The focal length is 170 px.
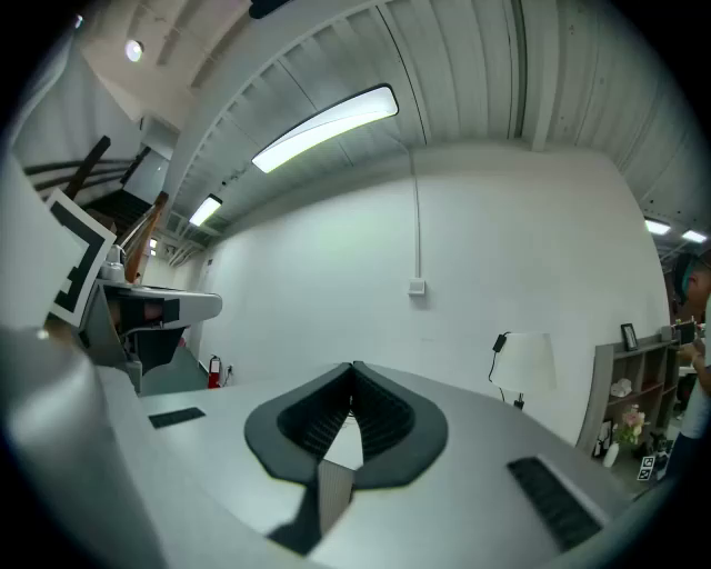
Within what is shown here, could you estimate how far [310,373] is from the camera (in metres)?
1.01

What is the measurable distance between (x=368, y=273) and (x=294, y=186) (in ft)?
4.98

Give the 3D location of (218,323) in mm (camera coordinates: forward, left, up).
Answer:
(1788, 1782, -558)

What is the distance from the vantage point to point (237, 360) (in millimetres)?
1416

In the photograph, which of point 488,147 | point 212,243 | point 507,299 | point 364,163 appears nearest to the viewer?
point 507,299

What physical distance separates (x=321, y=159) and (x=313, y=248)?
0.92m

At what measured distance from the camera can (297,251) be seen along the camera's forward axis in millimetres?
1398

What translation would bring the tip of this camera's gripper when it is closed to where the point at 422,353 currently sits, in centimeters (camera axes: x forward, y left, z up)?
(66.0, -34.2, -31.1)

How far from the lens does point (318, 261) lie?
1.25 m

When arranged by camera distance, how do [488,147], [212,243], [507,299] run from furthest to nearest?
[212,243] > [488,147] > [507,299]

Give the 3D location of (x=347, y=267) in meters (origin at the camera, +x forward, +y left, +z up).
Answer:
(1.116, 0.056, 0.092)

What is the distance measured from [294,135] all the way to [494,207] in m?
1.35

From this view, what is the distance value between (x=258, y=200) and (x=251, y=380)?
219.9 cm

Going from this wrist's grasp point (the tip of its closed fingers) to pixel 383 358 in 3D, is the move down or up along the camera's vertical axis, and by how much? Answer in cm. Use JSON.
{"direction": "down", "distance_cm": 36.1}

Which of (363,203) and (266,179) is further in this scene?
(266,179)

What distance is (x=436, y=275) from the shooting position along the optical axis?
2.777 feet

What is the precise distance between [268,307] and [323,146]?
1534mm

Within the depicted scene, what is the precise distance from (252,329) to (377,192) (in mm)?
1616

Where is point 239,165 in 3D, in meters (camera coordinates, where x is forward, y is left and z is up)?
(1.422, 1.291, 1.291)

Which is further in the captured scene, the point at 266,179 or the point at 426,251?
the point at 266,179

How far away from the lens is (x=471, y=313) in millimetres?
716

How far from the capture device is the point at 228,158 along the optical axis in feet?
4.32

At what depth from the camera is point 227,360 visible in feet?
4.93

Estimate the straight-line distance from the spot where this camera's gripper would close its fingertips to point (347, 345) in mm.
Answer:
915

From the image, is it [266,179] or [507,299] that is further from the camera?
[266,179]

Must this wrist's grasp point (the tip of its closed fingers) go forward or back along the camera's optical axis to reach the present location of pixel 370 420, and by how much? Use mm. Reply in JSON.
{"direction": "back", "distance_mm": 25}

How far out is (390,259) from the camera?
3.254 ft
